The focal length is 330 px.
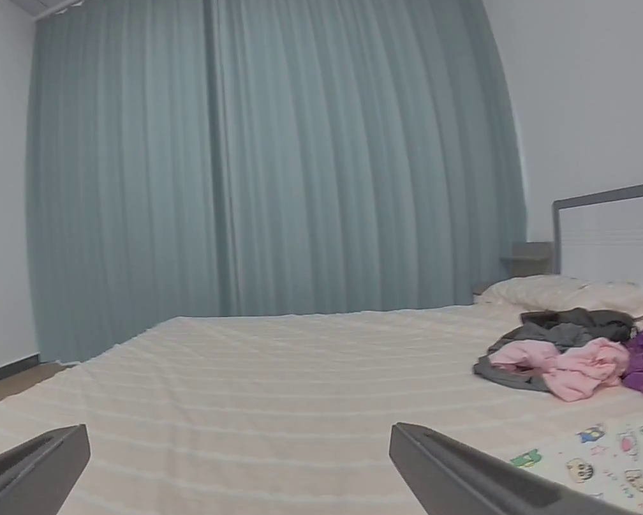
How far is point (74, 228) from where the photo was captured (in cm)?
179.9

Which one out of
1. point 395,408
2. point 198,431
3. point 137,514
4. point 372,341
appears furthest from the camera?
point 372,341

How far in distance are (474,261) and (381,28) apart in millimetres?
1486

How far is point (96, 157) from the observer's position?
1796mm

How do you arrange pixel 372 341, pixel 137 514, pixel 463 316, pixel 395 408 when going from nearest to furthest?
pixel 137 514 → pixel 395 408 → pixel 372 341 → pixel 463 316

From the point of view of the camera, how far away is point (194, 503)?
0.331m

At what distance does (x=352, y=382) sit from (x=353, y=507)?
396 millimetres

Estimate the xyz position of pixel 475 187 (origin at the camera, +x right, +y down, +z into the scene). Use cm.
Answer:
(89.8, -39.9, 188.4)

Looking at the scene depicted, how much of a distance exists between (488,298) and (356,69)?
142.5cm

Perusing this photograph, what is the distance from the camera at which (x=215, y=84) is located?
5.972 ft

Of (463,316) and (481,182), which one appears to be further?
(481,182)

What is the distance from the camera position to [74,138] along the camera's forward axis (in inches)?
70.53

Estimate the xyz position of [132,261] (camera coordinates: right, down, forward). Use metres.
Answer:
(-1.149, 0.017, 1.808)

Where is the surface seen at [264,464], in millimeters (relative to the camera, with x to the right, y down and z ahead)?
(-71, 303, 429)

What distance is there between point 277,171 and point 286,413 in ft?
4.835

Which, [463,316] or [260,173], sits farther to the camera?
[260,173]

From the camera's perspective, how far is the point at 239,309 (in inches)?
72.46

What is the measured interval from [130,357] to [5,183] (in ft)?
6.234

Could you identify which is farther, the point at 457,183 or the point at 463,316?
the point at 457,183

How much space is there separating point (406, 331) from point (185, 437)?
856mm

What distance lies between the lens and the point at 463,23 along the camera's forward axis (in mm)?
1847

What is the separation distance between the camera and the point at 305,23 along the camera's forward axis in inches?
71.91

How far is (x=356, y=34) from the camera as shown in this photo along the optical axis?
183.5 centimetres
